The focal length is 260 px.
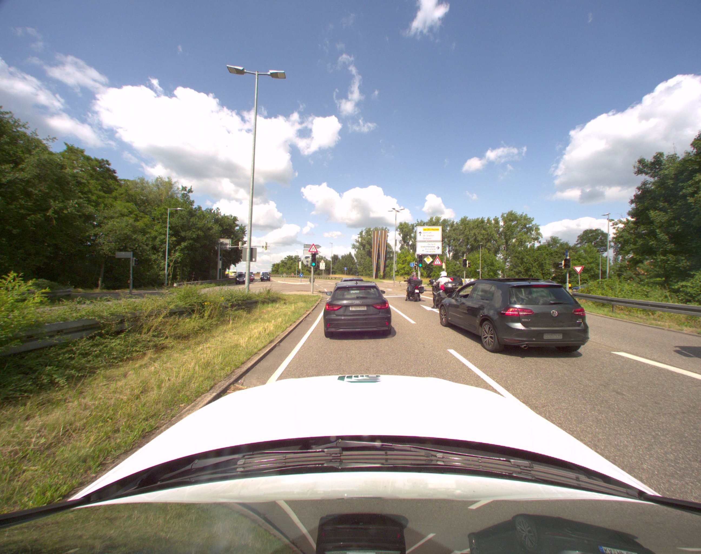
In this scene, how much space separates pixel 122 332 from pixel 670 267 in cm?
2782

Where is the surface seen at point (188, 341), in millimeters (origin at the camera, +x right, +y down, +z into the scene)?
(-3254, 1277, 5126)

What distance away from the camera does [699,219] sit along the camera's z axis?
42.8 ft

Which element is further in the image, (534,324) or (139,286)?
(139,286)

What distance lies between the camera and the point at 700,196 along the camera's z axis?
1248cm

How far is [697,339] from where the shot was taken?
6.72m

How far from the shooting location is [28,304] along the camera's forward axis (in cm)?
326

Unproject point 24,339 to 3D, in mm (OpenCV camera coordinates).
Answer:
(-3552, 681, 2818)

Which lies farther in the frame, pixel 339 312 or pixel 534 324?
pixel 339 312

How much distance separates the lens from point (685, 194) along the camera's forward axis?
15800 mm

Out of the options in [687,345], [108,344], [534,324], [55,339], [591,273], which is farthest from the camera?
[591,273]

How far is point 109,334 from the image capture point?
429cm

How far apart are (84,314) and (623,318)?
51.1ft

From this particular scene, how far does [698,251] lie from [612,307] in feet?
38.3

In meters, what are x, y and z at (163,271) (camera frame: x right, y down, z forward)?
(-22.05, -0.48, 30.18)

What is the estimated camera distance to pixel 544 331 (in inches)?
184

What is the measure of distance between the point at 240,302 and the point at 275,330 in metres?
2.81

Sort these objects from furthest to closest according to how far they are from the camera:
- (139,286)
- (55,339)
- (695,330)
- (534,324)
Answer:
(139,286) > (695,330) > (534,324) > (55,339)

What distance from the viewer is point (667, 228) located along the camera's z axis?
1776cm

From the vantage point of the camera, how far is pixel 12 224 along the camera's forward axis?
14335 mm

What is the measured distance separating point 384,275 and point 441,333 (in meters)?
57.7

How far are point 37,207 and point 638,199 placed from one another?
41.1 m

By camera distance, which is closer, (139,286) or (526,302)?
(526,302)
